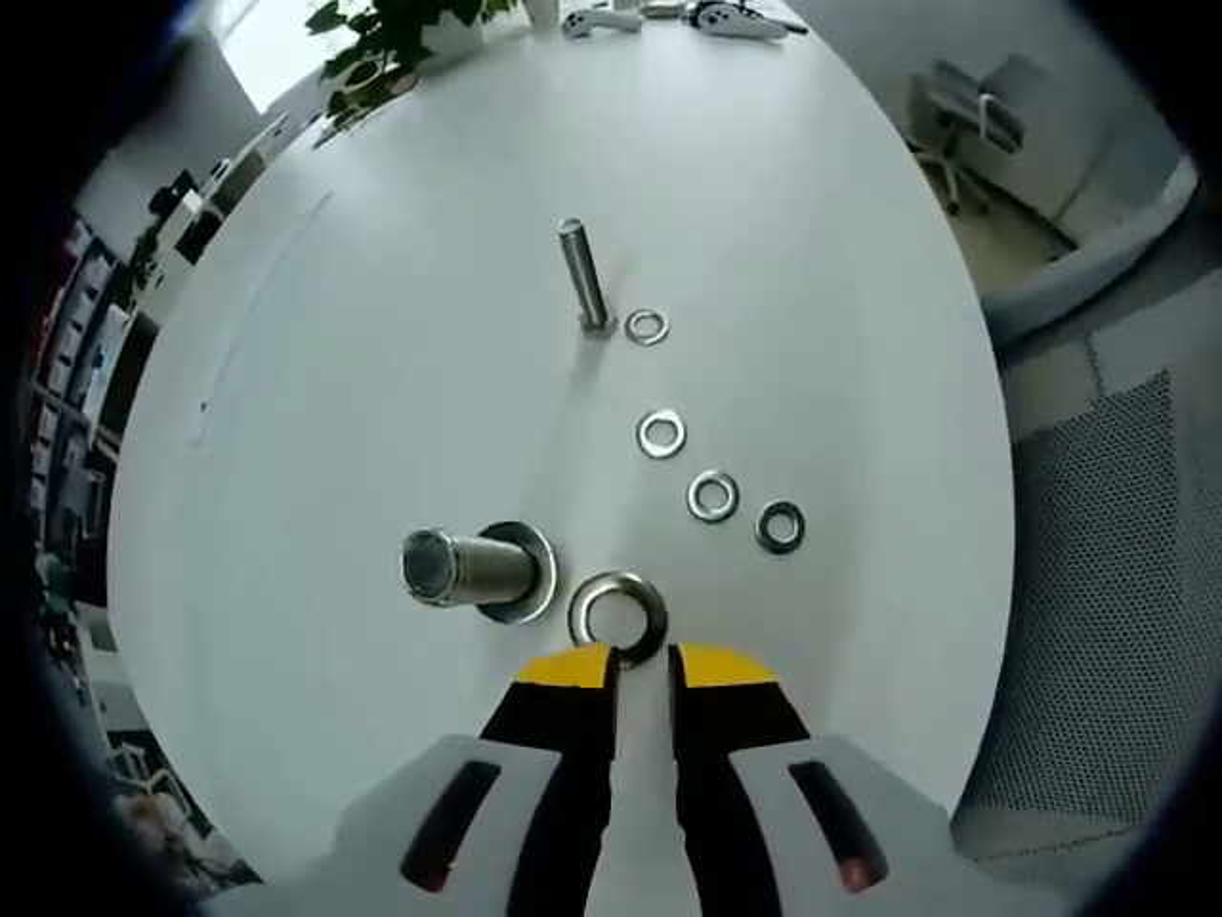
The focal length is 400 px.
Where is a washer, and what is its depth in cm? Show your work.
Position in the image: (711, 514)
Opposite edges: (712, 470), (712, 522)
Size in the image = 522 - 470 = 52 px
True size: about 2.0 cm
Depth = focal length * true size / size in the image = 400 * 2.0 / 52 = 15.4 cm
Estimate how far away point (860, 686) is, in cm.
12.5
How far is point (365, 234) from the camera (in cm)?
22.2
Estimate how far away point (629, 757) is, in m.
0.125
